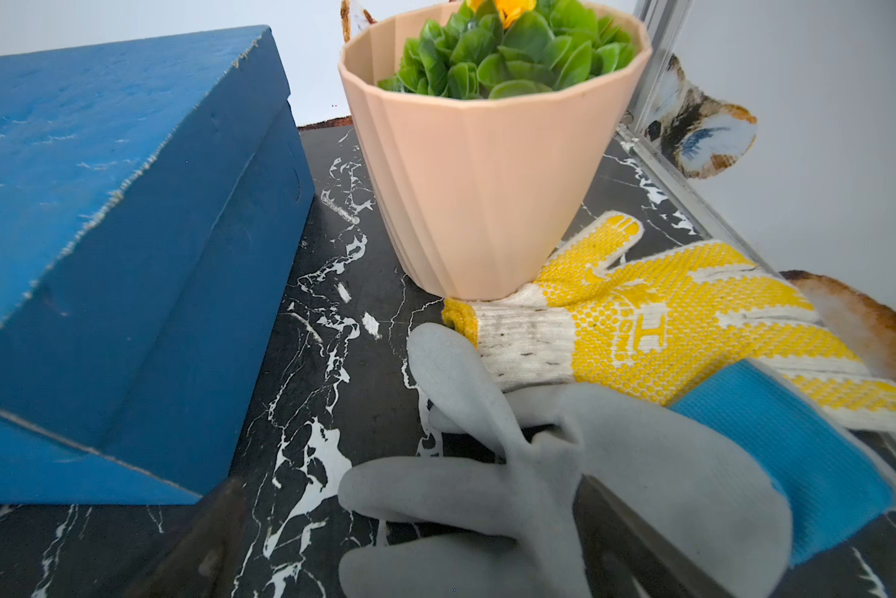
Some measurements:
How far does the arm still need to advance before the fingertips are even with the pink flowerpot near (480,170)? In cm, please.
About 7.8 cm

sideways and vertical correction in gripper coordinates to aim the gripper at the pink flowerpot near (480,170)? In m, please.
0.026 m right / 0.073 m up

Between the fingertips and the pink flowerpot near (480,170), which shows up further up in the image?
The pink flowerpot near (480,170)

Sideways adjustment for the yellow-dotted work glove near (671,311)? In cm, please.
13.9 cm right

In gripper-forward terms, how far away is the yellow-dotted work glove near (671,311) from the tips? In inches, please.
About 3.8 in

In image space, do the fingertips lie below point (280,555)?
No

